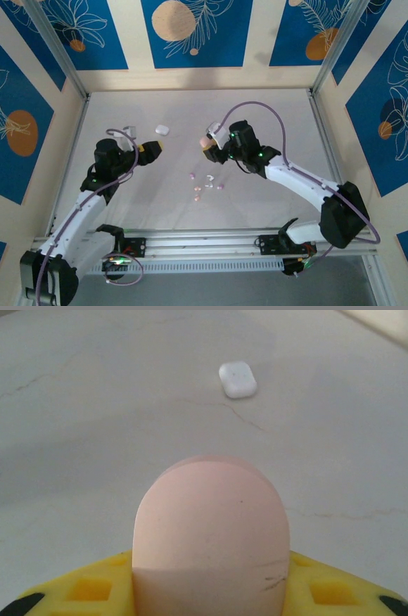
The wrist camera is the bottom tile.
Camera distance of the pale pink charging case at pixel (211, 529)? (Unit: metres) 0.068
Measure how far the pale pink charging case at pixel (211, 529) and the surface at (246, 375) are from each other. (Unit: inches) 13.3
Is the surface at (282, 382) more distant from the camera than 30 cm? yes
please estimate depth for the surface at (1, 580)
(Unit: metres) 0.262
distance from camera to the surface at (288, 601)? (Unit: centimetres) 6.4
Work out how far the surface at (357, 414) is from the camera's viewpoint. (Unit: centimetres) 35.9
